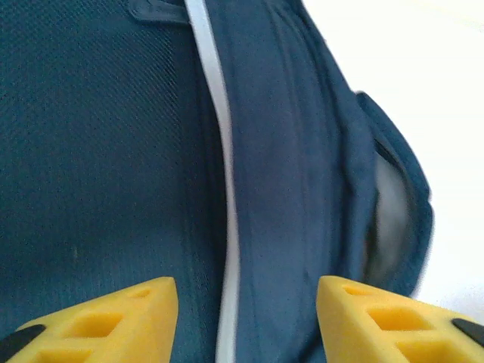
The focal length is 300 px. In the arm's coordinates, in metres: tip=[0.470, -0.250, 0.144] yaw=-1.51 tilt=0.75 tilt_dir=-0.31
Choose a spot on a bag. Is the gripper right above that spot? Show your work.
Bag: pixel (178, 135)
Spot straight below the gripper: (213, 280)
Offset right in the picture ≈ -0.020 m
Offset up in the picture ≈ 0.066 m
Picture right, in the arm's axes = (cos(yaw), sin(yaw)) = (cos(-1.51), sin(-1.51)) = (0.061, -0.998)
Picture up, in the arm's axes = (-sin(yaw), cos(yaw)) = (0.998, 0.061)
Move = offset right × picture right + offset up × picture up = -0.020 × (0.061, -0.998) + 0.066 × (0.998, 0.061) = (0.065, 0.024) m
Target = tip + move = (0.470, -0.250) + (0.065, 0.024) = (0.535, -0.226) m
Distance to move = √(0.065² + 0.024²) = 0.069 m
Lined up (within 0.02 m)? 0.069 ≥ 0.02, so no
